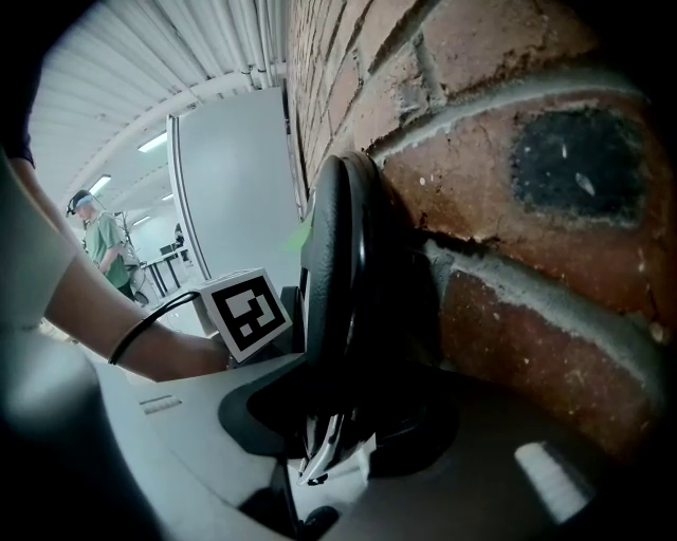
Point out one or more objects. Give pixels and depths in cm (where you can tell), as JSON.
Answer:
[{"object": "bricks", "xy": [508, 160]}, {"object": "chair", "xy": [335, 276], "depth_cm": 6.9}]

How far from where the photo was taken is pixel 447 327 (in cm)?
6.7

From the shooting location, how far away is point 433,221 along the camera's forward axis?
0.210 ft

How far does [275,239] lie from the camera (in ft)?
2.209

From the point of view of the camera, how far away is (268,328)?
129 millimetres

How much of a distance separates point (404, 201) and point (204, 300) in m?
0.148

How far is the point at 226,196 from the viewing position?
1.804ft

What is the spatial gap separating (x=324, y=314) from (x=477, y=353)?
6.9 cm

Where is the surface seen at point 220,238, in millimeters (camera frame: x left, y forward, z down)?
(523, 606, -169)

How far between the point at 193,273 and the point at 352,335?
4076 millimetres

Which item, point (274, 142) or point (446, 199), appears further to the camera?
point (274, 142)

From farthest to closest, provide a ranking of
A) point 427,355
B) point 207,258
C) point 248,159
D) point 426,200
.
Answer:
1. point 207,258
2. point 248,159
3. point 427,355
4. point 426,200

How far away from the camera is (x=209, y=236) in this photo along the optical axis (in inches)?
23.19

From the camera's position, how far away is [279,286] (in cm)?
76.1

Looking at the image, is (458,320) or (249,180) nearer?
(458,320)

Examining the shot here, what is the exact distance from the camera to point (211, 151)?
458 millimetres

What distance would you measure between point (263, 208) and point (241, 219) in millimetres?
107

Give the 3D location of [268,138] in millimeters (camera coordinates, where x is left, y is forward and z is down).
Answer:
(289, 505, -563)
